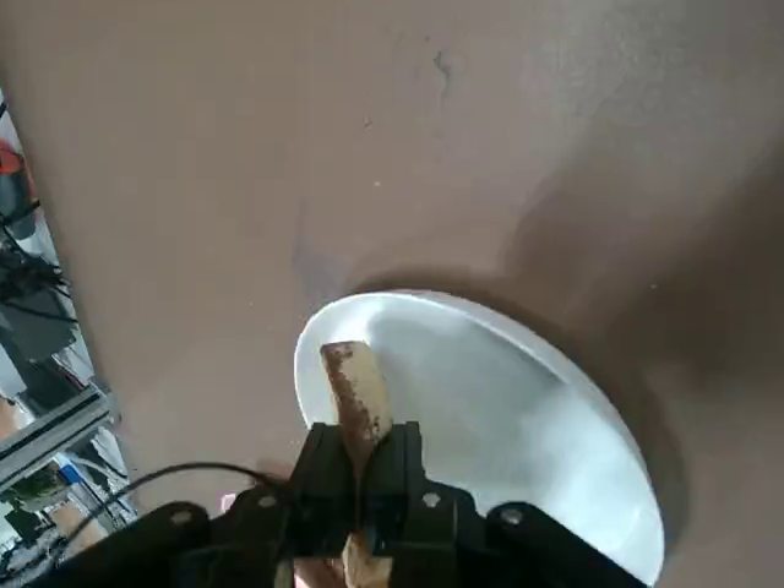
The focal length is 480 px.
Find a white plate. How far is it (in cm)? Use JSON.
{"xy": [518, 428], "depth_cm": 19.9}
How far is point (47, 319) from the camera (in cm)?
55.5
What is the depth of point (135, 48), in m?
0.233
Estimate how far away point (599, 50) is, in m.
0.121
